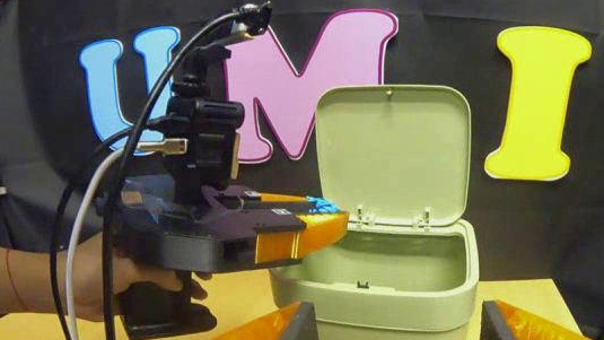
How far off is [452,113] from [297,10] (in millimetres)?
353

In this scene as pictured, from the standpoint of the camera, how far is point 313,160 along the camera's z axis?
2.158 feet

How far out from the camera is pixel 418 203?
0.435 m

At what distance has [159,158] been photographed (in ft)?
2.549

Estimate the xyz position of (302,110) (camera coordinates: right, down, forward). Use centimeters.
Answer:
(-0.2, -11.7, 62.6)

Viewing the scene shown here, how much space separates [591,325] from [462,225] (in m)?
0.606

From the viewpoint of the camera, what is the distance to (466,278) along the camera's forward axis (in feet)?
0.897

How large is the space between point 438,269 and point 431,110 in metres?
0.243

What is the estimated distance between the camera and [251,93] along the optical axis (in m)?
0.648

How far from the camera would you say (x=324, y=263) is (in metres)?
0.495

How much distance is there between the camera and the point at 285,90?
0.623 meters

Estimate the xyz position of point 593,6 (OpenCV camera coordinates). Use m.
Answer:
(0.450, -0.309, 0.388)

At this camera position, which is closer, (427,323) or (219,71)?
(427,323)

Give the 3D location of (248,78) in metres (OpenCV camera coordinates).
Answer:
(-0.102, -0.184, 0.639)

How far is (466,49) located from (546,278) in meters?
0.576

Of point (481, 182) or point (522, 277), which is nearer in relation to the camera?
point (481, 182)

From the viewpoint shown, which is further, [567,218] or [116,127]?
[116,127]

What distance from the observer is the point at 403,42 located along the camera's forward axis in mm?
529

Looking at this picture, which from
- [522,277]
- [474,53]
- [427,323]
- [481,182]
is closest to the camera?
[427,323]

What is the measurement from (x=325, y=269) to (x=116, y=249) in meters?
0.334

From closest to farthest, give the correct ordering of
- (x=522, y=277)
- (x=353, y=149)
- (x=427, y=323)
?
(x=427, y=323) < (x=353, y=149) < (x=522, y=277)

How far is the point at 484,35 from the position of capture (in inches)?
18.85

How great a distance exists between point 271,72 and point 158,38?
0.280 m
